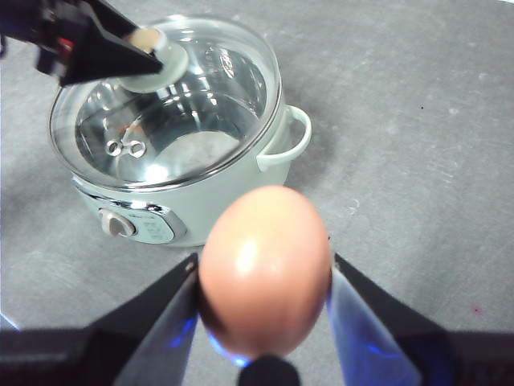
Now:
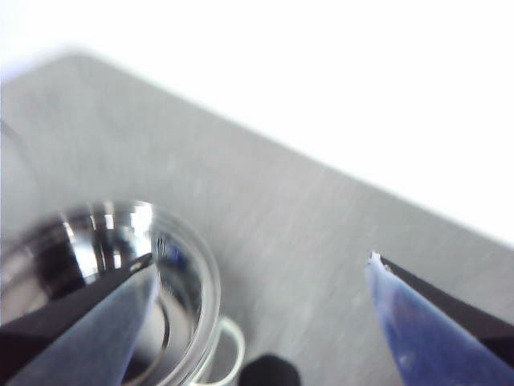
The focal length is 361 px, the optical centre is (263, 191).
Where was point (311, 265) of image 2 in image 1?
[395, 84]
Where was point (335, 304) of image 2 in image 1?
[425, 116]
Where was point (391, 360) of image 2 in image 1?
[497, 160]
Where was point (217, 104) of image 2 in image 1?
out of view
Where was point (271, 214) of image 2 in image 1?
[347, 44]
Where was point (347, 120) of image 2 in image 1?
out of view
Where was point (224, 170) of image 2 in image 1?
[291, 12]
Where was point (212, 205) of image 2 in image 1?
[281, 46]
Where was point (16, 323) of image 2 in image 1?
on the gripper
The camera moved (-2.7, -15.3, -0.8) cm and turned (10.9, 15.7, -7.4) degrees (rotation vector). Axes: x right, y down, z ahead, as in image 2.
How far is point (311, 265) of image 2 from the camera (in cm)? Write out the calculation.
In image 1: (395, 84)
Lens distortion: small
Without the rotation = (395, 84) rotated by (-10.9, -15.7, 7.4) degrees = (295, 170)
Disparity in y = 170 - 265 = -95 px
Pixels from centre = 170 - 191 = -21 px
Depth = (focal length * move down - pixels from centre * move ahead) / disparity = (361 * (-15.3) - (-21) * (-0.8)) / (-95) = (-5523.3 - 16.8) / (-95) = -5540.1 / (-95) = 58.3 cm
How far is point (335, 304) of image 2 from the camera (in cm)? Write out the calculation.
In image 1: (425, 116)
Lens distortion: small
Without the rotation = (425, 116) rotated by (-10.9, -15.7, 7.4) degrees = (318, 202)
Disparity in y = 202 - 304 = -102 px
Pixels from centre = 202 - 191 = 11 px
Depth = (focal length * move down - pixels from centre * move ahead) / disparity = (361 * (-15.3) - 11 * (-0.8)) / (-102) = (-5523.3 - (-8.8)) / (-102) = -5514.5 / (-102) = 54.1 cm
